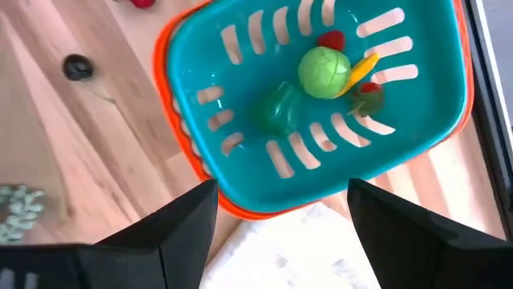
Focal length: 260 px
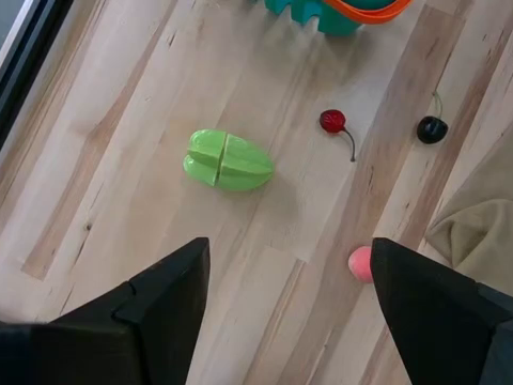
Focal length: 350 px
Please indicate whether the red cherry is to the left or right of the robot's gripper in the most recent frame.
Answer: right
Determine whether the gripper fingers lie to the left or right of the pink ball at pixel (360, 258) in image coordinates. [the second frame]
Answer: left
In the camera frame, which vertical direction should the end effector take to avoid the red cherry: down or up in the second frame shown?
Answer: down
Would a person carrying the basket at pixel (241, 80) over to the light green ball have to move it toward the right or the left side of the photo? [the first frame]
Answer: right
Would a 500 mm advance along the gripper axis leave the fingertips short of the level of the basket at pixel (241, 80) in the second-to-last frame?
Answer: No
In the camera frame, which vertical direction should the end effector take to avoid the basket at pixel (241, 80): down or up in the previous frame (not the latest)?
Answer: down
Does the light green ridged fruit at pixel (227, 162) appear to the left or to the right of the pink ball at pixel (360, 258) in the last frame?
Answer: left
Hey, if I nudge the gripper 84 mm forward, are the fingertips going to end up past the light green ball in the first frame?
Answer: No
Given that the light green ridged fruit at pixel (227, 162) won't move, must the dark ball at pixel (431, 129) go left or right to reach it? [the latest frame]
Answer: left
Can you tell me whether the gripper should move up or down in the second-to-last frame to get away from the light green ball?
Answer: down
